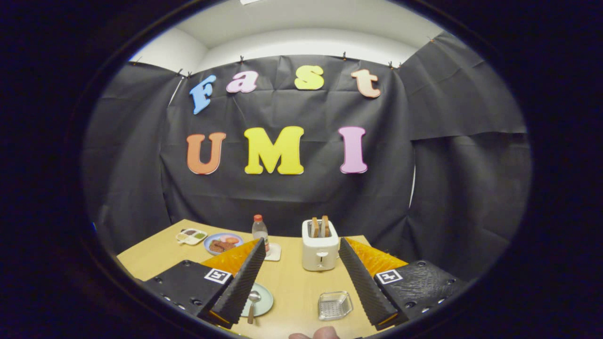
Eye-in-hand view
How far into the scene is the pale wooden table seen at x=287, y=282, counting from the camera? Round it. about 37 cm
distance camera the white plastic toaster seen at x=319, y=249
Round it. about 42 cm
If you stretched a string from the white plastic toaster seen at x=319, y=249 straight to the pale wooden table seen at x=287, y=282, how long would it be? Round it. about 19 cm
